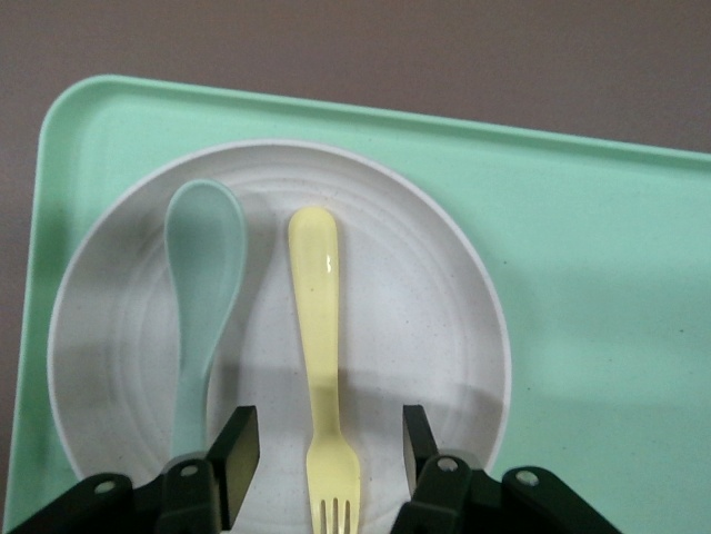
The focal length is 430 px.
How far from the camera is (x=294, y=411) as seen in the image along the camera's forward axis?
20.6cm

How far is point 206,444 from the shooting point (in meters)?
0.189

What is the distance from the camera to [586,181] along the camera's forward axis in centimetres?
19.6

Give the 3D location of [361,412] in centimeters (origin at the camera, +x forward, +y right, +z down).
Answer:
(20.4, 0.2, 6.8)

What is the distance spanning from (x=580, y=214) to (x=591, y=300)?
0.041 meters

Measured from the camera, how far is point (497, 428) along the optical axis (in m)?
0.178

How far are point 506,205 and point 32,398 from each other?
9.62 inches

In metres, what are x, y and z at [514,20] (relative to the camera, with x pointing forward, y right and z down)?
(0.196, 0.072, -0.114)

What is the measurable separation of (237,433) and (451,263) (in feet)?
0.356

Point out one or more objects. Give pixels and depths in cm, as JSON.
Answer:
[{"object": "plate", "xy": [444, 334], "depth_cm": 19.9}]

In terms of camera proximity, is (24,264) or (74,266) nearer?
(74,266)

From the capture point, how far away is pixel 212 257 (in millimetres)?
184

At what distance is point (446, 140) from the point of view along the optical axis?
197 mm

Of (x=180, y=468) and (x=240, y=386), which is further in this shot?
(x=240, y=386)

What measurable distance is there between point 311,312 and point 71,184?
13.2 cm

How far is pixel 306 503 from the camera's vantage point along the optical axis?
20.9cm

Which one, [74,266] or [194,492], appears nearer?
[194,492]

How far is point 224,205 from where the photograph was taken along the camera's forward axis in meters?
0.179
